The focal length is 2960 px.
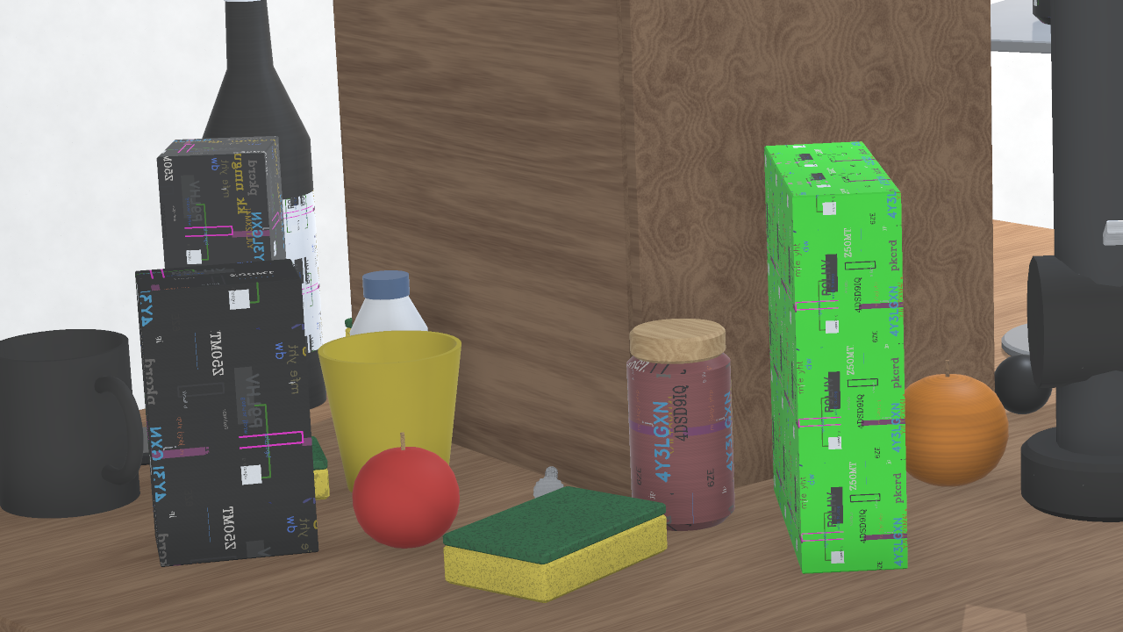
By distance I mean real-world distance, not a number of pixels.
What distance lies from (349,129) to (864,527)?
53.0 centimetres

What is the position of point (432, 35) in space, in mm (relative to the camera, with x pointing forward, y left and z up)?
(1893, 82, 179)

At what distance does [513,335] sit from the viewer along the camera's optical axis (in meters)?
1.872

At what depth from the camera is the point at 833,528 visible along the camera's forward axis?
1645 millimetres

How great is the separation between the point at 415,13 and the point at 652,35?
23.0cm

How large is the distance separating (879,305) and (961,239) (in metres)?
0.298

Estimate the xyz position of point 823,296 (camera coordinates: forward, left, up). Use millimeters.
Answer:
(1615, -143, 11)

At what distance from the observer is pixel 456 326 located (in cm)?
192.6

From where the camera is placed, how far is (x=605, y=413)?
1801 millimetres

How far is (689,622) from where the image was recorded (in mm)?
1577

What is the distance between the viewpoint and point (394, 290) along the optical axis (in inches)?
74.79

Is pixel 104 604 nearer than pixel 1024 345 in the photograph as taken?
Yes

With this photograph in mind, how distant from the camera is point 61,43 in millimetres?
4628

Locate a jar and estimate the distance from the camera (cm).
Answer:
(682, 420), 171.9 cm

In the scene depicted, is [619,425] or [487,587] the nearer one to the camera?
[487,587]

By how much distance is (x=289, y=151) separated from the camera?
6.613 ft

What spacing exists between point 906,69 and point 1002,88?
2.676 m

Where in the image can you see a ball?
(1019, 386)

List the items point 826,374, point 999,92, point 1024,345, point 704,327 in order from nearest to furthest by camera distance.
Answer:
point 826,374 → point 704,327 → point 1024,345 → point 999,92
